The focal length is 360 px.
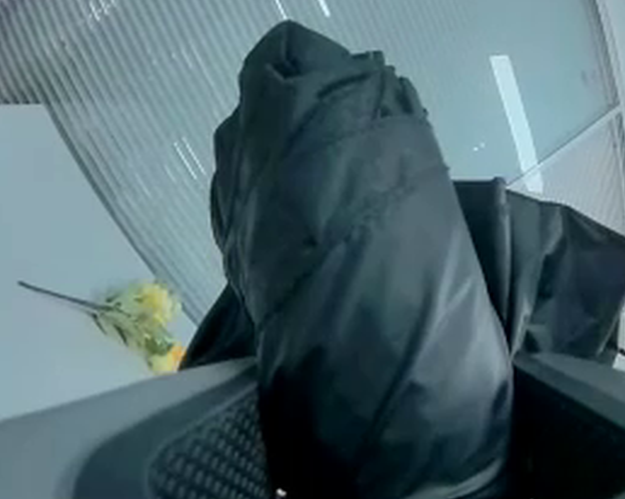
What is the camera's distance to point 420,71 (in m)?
0.861

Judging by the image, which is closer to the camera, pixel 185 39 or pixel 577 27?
pixel 185 39

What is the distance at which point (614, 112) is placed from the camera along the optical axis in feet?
3.476

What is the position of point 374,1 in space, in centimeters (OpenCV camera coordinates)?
(13.2, -61.5, 76.9)

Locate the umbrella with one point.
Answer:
(364, 296)

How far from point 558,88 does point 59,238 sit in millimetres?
1413

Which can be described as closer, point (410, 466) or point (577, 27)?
point (410, 466)

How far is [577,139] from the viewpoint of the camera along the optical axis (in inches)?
41.81

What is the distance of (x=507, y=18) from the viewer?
84.6 cm

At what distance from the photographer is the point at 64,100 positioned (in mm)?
726

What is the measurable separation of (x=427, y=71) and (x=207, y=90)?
567mm

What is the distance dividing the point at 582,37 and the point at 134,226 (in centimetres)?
153.1

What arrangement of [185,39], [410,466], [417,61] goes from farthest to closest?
1. [417,61]
2. [185,39]
3. [410,466]

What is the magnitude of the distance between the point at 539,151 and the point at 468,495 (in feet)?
4.123

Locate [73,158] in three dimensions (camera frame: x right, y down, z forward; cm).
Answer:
(-53.5, -17.9, 75.8)

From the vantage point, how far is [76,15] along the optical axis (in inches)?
26.06

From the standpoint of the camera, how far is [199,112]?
2.627 feet

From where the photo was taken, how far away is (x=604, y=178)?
117.0cm
